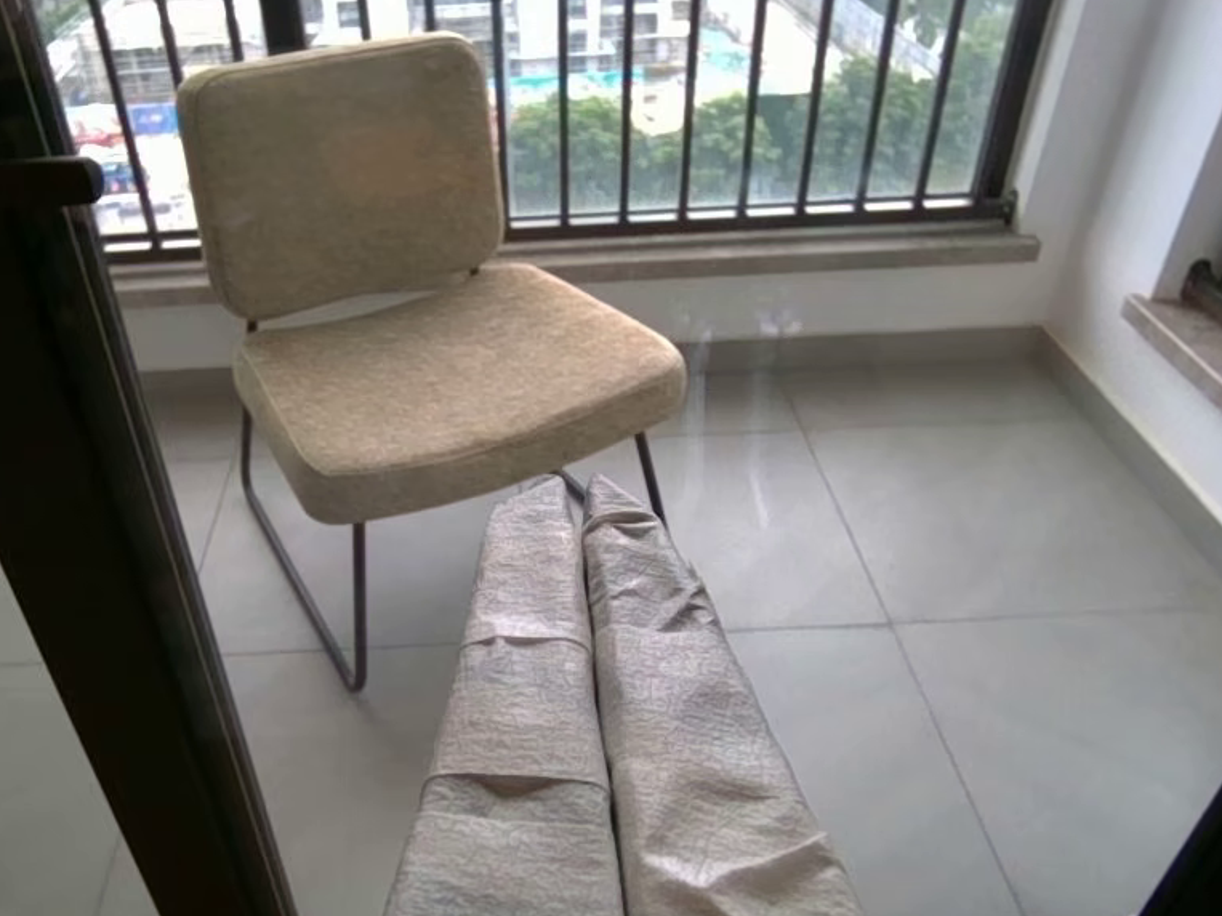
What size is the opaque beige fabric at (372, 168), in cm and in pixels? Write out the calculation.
Actual size: about 51.4 cm
Edge pixels: (194, 201), (492, 147)
Size in pixels = sqrt((492 - 194)^2 + (201 - 147)^2) = 303 px
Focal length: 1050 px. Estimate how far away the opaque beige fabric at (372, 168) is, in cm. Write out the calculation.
Distance = focal length * actual size / size in pixels = 1050 * 51.4 / 303 = 178.1 cm
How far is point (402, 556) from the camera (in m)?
1.885
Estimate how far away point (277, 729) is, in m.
1.613
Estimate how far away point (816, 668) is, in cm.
163.6
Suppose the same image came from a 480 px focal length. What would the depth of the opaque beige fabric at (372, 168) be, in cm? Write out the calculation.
Distance = focal length * actual size / size in pixels = 480 * 51.4 / 303 = 81.4 cm
